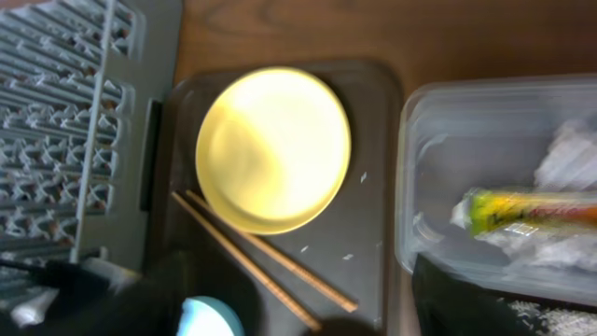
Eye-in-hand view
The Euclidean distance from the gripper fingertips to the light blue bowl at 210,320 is 29.8 cm.
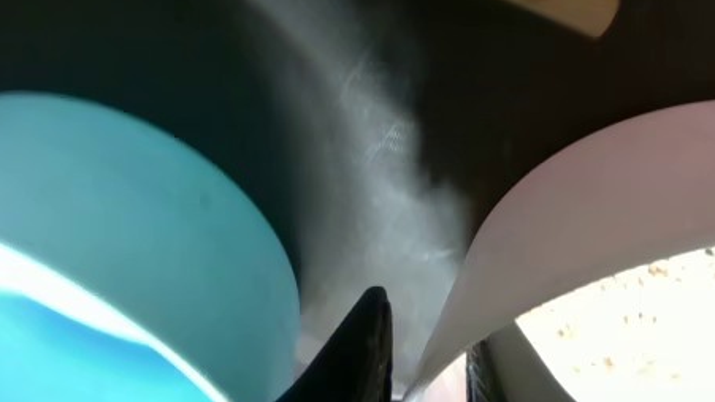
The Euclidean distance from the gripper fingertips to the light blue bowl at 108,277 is 5.2 cm.
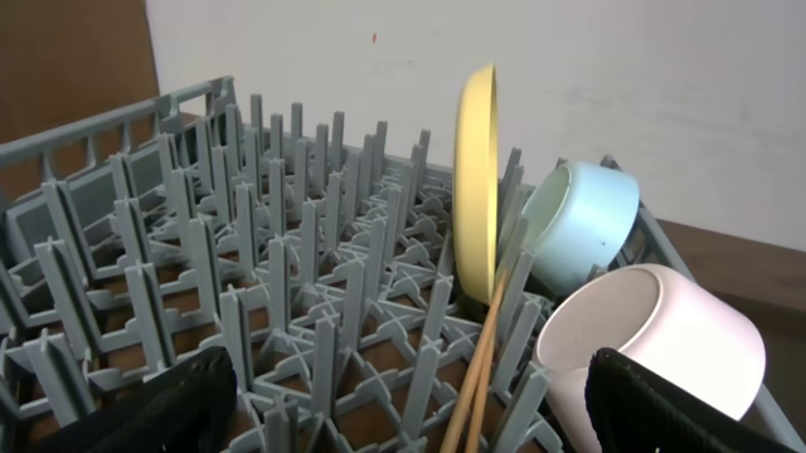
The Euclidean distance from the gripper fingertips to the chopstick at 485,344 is 18.9 cm.
